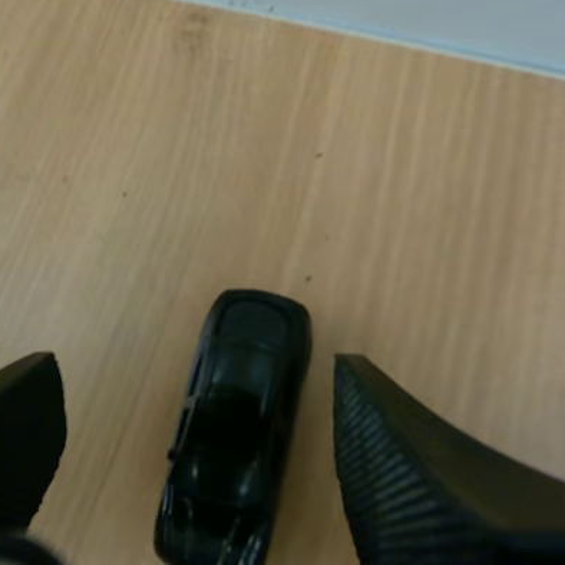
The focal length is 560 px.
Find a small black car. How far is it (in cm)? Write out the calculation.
Location: (235, 443)
Opposite edges: (179, 420), (289, 443)
Size in pixels = √((289 - 179)² + (443 - 420)²) = 112 px
True size ≈ 2.6 cm
Depth = focal length × true size / size in pixels = 560 × 2.6 / 112 = 13.0 cm
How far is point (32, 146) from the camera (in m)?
0.178
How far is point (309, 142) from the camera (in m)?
0.169
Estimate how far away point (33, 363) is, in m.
0.106
